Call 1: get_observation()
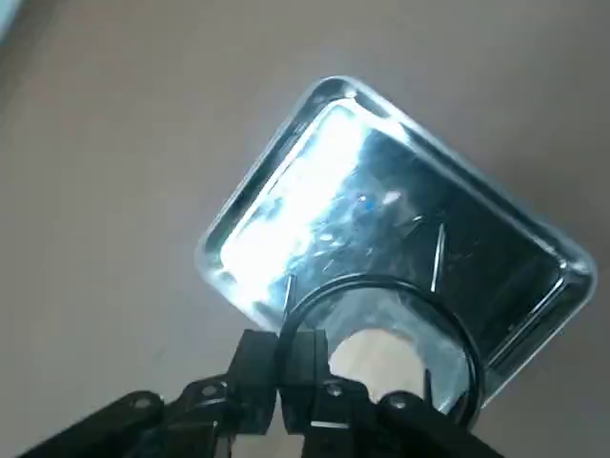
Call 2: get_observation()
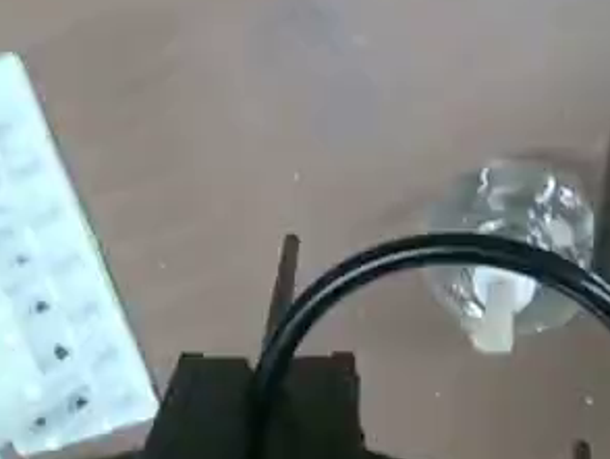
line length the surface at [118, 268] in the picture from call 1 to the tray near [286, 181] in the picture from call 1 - 0.189 m
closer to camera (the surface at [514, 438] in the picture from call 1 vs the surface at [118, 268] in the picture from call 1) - The surface at [514, 438] in the picture from call 1
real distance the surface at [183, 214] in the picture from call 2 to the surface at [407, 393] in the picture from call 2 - 0.152 m
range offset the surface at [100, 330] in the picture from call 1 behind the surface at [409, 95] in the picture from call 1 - 0.072 m
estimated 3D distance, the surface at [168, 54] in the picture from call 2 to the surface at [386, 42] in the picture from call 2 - 0.117 m
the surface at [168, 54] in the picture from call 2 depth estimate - 0.419 m
